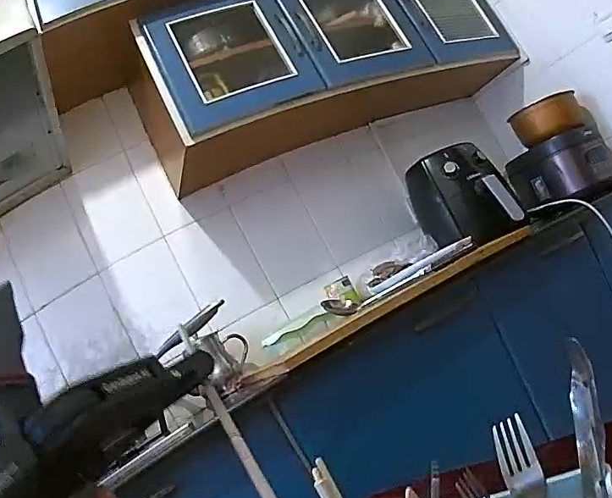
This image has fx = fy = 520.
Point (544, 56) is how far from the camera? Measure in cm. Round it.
Approx. 148cm.
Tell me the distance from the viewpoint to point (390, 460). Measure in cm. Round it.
Approx. 84cm.
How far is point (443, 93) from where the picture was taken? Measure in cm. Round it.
Approx. 164cm.
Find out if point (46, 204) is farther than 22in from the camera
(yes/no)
Yes.
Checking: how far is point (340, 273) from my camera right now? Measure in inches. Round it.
Approx. 58in.
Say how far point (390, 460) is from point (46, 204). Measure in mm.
Approx. 1112mm.
